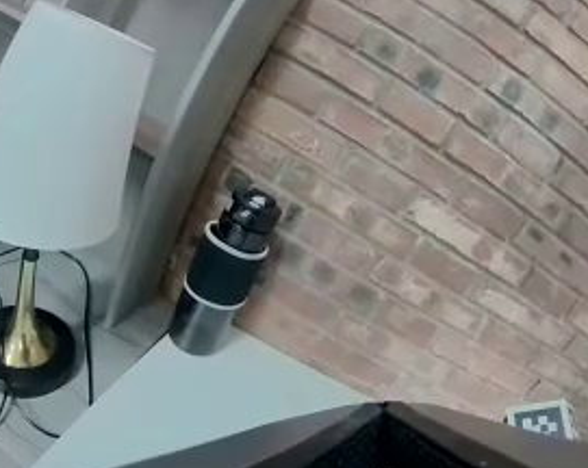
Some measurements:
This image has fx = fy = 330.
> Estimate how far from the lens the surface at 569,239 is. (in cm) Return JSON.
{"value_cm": 41.9}
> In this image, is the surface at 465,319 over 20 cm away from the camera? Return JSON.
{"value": true}
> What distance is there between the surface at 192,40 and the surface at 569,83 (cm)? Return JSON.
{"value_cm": 58.5}
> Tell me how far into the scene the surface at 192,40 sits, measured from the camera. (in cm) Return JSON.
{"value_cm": 47.0}
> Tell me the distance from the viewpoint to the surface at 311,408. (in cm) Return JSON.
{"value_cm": 48.7}
